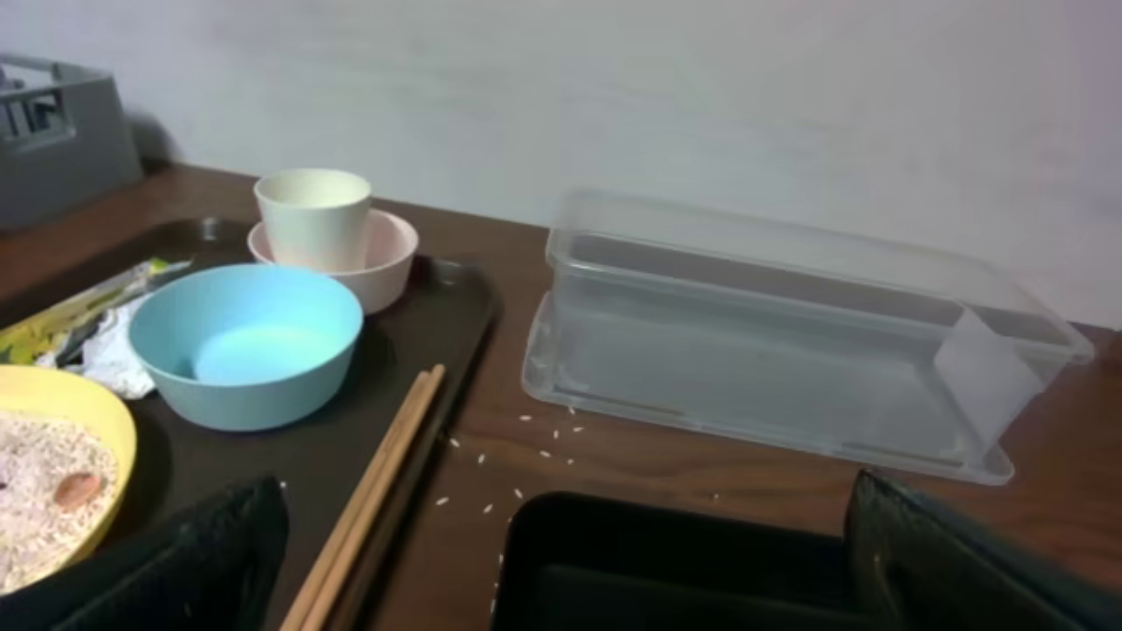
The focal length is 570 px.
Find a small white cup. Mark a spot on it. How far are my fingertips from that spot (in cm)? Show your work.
Where the fingertips would meet: at (554, 521), depth: about 9.5 cm
Small white cup: at (305, 219), depth: about 36.7 cm
Forward = object depth - fingertip depth = 36.7 - 9.5 = 27.2 cm
Right of the fingertips: about -16.2 cm
Down from the fingertips: about -9.5 cm
Total distance = sqrt(forward^2 + right^2 + down^2) = sqrt(27.2^2 + (-16.2)^2 + (-9.5)^2) = 33.1 cm
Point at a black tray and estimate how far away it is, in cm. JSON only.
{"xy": [430, 330], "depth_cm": 41.9}
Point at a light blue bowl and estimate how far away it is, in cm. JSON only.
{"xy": [242, 333], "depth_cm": 35.9}
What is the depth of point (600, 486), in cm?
31.8
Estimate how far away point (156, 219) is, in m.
0.513
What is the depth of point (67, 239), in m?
0.462
